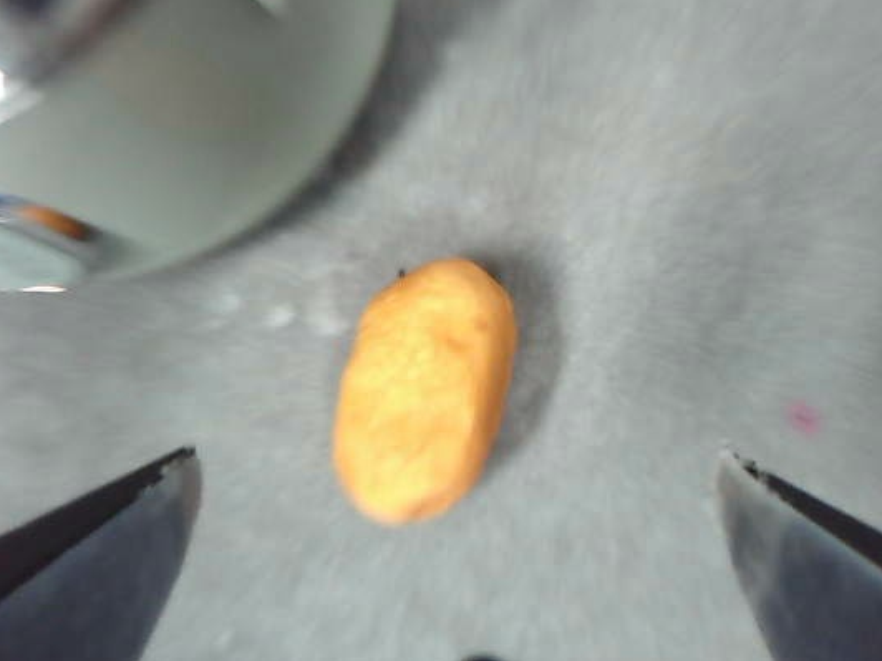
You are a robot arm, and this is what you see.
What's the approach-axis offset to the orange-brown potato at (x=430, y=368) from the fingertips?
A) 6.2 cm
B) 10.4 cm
B)
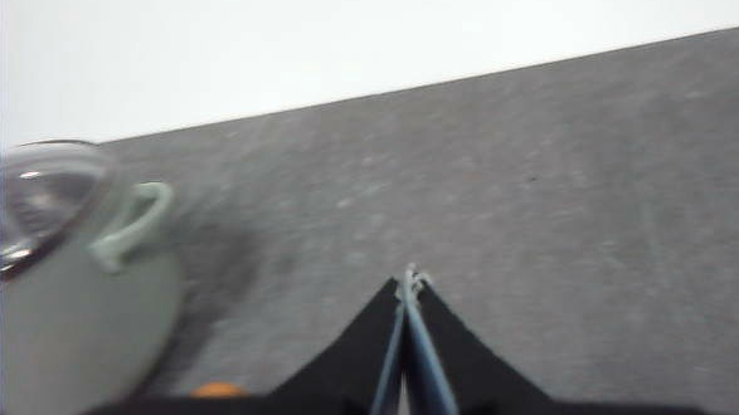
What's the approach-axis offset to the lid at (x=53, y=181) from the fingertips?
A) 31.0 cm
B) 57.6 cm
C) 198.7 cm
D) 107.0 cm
A)
